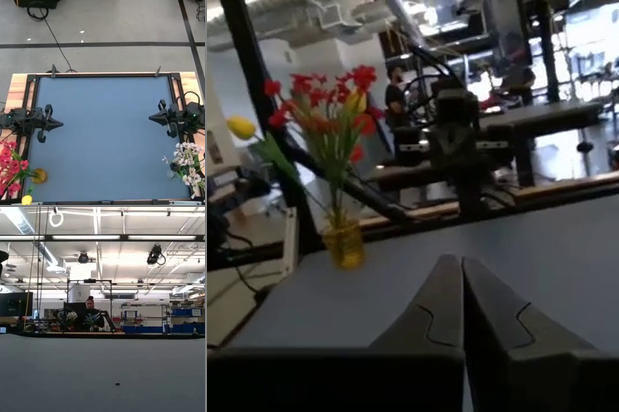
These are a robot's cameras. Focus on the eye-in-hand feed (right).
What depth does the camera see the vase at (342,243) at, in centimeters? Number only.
67.8
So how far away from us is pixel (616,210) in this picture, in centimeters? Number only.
63.6
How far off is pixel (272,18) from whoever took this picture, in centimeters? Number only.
492.3
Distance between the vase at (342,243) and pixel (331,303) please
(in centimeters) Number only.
14.2
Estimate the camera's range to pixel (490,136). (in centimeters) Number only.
57.6
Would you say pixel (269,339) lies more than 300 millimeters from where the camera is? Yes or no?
Yes
